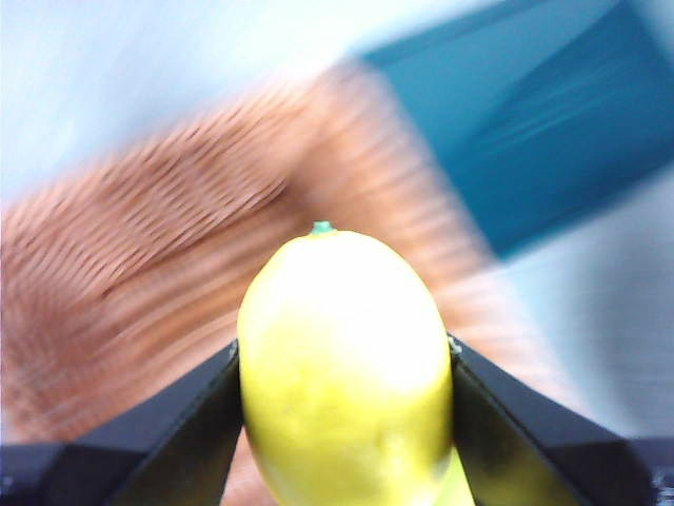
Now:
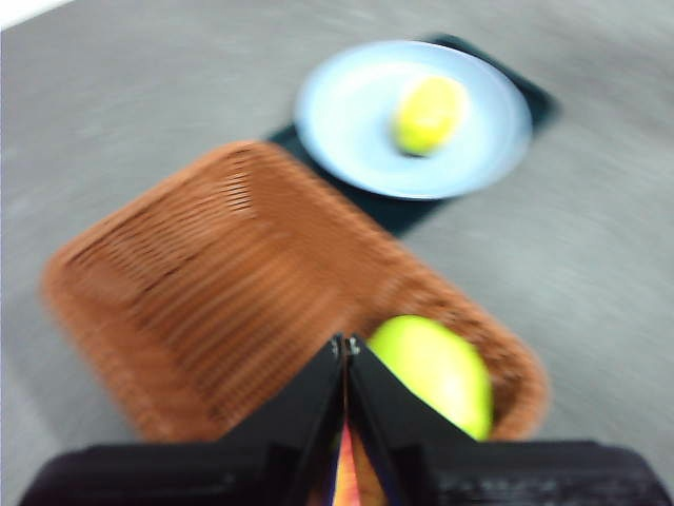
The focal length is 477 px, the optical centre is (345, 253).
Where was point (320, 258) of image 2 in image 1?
hidden
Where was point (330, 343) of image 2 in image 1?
on the gripper
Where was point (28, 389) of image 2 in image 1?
out of view
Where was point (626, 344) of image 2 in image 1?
out of view
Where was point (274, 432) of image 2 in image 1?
on the gripper
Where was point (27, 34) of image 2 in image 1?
out of view
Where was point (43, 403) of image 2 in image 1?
out of view
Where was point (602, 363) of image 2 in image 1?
out of view
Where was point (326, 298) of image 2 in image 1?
hidden
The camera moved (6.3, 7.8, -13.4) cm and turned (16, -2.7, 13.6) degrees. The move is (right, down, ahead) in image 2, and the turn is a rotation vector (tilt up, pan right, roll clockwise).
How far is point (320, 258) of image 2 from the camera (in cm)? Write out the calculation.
In image 1: hidden, so can't triangulate
Estimated depth: about 37.5 cm
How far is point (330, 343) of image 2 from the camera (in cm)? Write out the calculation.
In image 1: it moves with the camera, so can't triangulate
Estimated depth: about 12.4 cm
